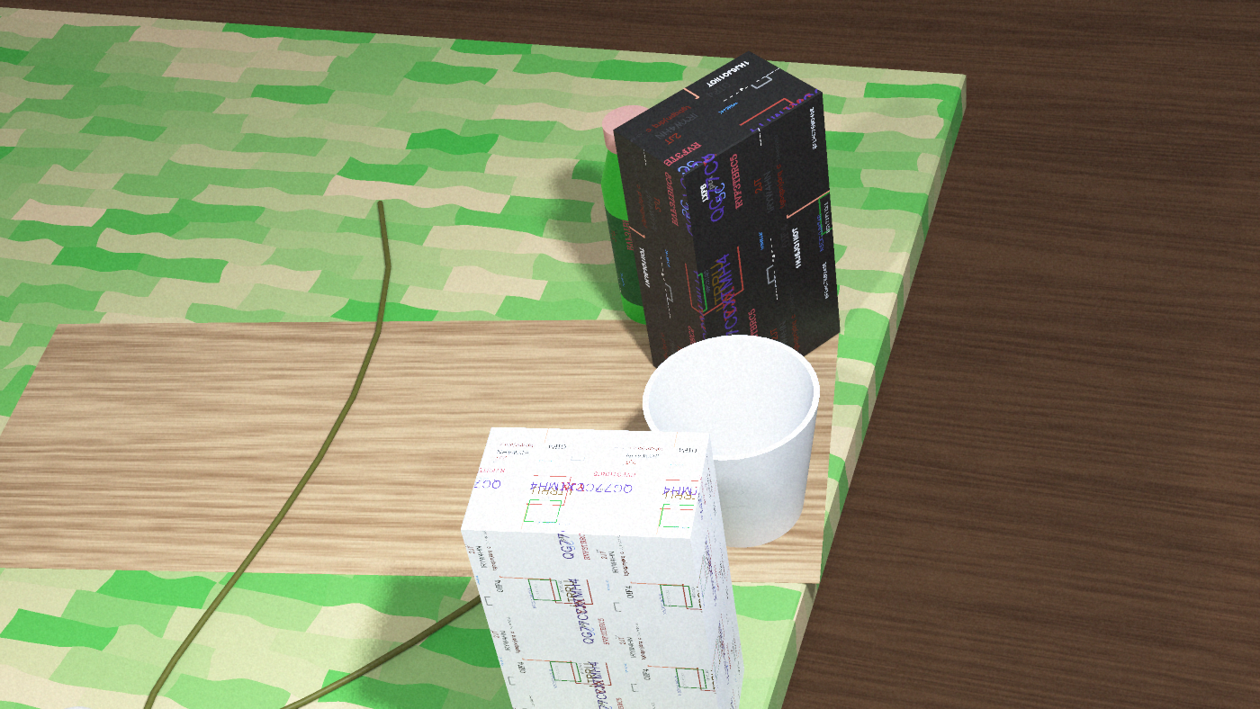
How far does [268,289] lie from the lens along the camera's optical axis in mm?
1192

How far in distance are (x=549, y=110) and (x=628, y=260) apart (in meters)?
0.245

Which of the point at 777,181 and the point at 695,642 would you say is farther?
the point at 777,181

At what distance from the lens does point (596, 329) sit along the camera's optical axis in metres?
1.121

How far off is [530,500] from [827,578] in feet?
3.310

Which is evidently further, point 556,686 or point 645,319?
point 645,319

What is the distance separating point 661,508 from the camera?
77.7 centimetres

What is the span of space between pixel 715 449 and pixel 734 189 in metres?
0.146

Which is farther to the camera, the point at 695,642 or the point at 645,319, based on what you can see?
the point at 645,319

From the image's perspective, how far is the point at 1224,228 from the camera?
204.8 centimetres

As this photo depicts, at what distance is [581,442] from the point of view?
2.665 ft

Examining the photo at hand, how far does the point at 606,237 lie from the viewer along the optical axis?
1.184 m

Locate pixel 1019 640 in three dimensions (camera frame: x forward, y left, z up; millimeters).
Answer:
(1680, -353, -259)

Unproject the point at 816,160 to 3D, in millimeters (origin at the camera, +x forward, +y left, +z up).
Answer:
(999, -101, 104)

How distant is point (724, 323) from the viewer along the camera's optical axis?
101.7 centimetres

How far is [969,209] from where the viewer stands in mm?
2129

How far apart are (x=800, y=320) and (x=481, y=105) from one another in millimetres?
358
